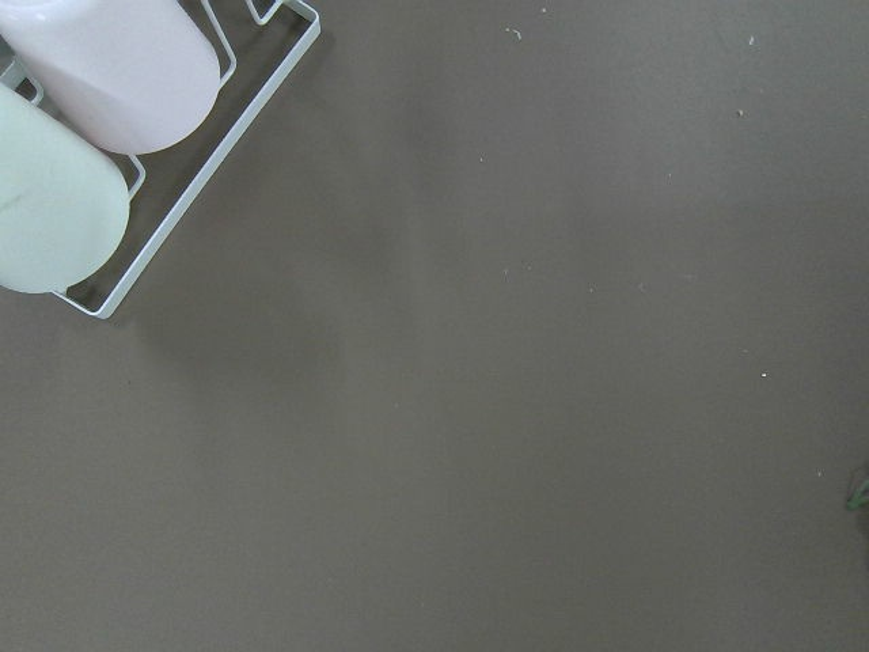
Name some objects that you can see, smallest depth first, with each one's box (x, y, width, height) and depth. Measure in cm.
1. white cup: [0, 84, 129, 209], 25.5 cm
2. white cup: [0, 0, 220, 153], 26.0 cm

